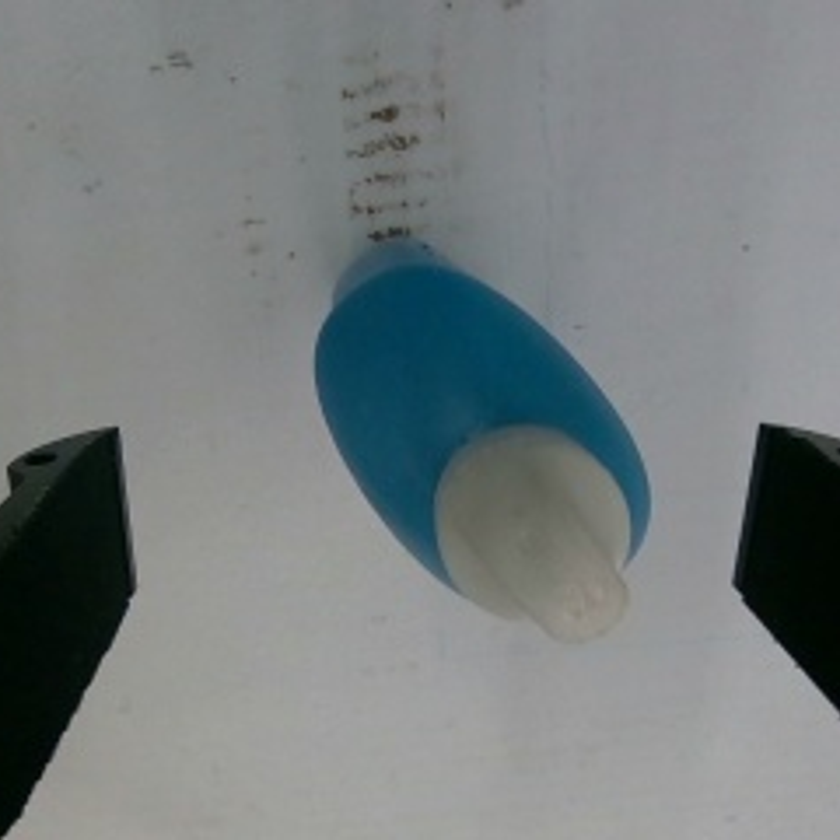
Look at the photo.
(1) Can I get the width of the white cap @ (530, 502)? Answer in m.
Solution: 0.031 m
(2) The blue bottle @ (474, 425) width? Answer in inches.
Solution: 1.9 in
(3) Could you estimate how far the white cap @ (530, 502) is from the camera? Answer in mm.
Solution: 124 mm
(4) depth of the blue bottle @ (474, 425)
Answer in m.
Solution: 0.140 m
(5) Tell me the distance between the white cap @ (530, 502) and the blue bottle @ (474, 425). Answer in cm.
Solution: 2.1 cm
